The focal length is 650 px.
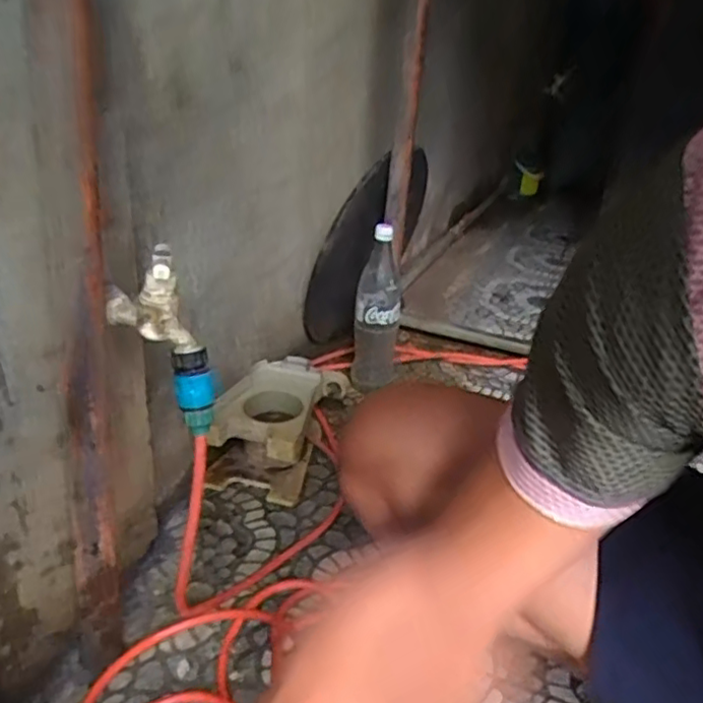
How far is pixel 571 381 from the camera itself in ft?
0.95

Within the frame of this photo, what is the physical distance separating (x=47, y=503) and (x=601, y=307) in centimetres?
59.0

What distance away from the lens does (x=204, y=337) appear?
97.9 centimetres

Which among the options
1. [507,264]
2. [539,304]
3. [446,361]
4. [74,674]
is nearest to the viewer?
[74,674]

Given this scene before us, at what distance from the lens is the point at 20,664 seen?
668mm

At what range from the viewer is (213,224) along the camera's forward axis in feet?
3.05

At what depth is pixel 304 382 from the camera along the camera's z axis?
111.8cm

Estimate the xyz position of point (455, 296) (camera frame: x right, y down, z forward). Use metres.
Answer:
(0.273, -0.145, 1.718)

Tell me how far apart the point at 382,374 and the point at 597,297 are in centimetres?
101.5

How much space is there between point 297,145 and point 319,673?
0.92 metres

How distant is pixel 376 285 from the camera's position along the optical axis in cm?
121.5

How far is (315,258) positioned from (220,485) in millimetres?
482

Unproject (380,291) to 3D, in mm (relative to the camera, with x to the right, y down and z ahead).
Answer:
(53, -111, 1205)

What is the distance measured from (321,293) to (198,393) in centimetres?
73.3

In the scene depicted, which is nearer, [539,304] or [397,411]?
[397,411]

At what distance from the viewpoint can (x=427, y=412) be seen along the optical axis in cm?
53.3

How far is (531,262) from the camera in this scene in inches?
77.85

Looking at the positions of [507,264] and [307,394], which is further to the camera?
[507,264]

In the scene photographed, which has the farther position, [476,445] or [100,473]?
[100,473]

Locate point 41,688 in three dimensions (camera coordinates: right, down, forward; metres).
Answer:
(-0.328, 0.356, 0.691)

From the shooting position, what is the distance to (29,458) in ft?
2.04

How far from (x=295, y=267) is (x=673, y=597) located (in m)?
0.88

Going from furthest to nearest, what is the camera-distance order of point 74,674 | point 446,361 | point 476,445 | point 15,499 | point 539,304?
point 539,304, point 446,361, point 74,674, point 15,499, point 476,445
